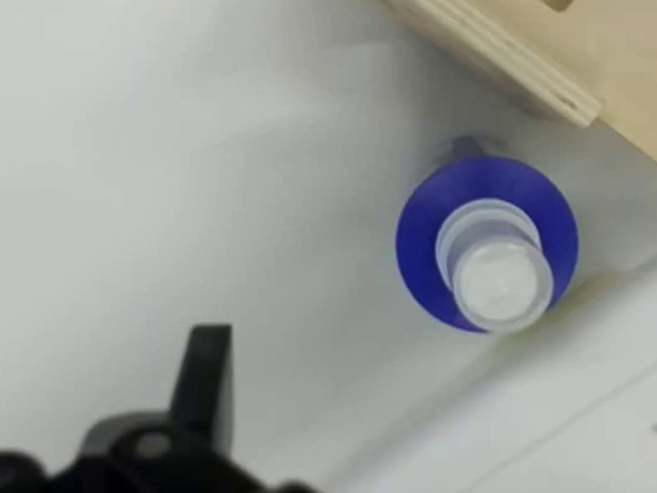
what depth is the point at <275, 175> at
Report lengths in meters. Around 0.399 meters.
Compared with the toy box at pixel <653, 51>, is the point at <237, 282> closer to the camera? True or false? False.
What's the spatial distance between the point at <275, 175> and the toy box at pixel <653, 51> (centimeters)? Around 18.9 centimeters.
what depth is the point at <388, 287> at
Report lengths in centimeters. Around 40.1 centimeters.
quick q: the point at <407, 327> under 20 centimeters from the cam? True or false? False.
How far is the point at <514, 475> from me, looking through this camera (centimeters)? Around 28.4 centimeters.
